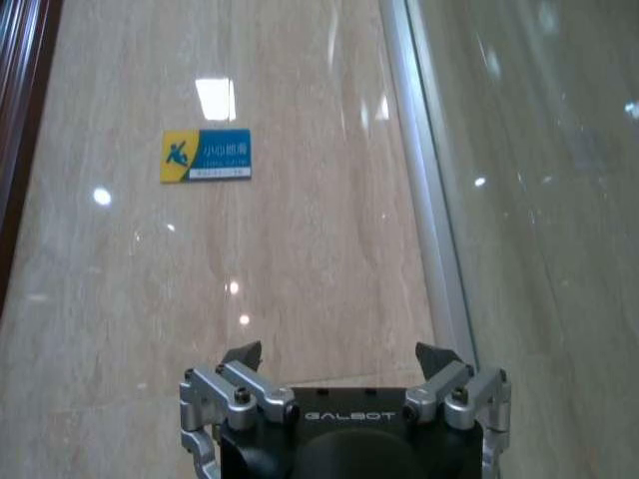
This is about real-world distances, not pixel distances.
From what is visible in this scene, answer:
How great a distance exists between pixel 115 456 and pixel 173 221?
0.760ft

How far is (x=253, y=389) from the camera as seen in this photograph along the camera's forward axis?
14.8 cm

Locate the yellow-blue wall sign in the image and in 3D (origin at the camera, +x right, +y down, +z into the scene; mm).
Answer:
[206,154], at (-172, -101, 496)

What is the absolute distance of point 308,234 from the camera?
47.7cm

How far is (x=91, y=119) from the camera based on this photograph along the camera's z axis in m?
0.508

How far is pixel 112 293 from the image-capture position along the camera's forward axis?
1.419 feet

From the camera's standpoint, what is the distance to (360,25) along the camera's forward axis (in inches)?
23.46

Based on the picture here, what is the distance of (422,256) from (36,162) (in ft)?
1.899

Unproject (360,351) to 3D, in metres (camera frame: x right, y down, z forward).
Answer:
(0.055, 0.109, 0.431)

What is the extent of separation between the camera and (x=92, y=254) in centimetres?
44.6

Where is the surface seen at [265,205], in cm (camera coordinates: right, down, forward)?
(-8.1, -4.2, 48.5)

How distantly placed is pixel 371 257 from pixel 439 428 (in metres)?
0.342

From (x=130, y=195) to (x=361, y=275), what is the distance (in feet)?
1.145

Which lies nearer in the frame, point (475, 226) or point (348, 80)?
point (475, 226)

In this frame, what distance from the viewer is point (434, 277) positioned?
468 millimetres

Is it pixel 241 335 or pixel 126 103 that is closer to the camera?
pixel 241 335

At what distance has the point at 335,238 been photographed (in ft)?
1.567
